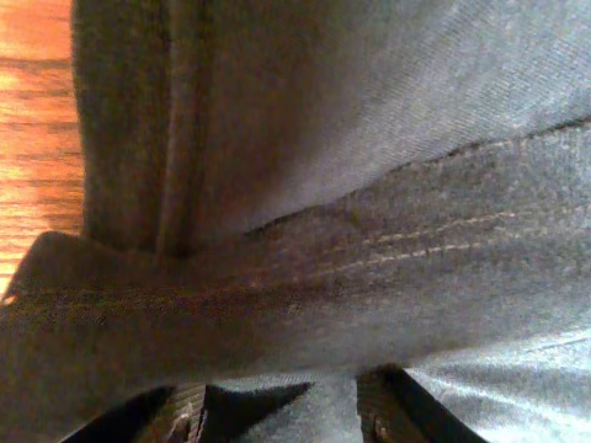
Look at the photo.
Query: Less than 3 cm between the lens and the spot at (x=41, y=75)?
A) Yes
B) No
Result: B
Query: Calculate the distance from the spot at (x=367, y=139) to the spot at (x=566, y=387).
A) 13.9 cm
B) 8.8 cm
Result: B
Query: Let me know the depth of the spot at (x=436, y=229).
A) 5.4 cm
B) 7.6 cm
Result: B
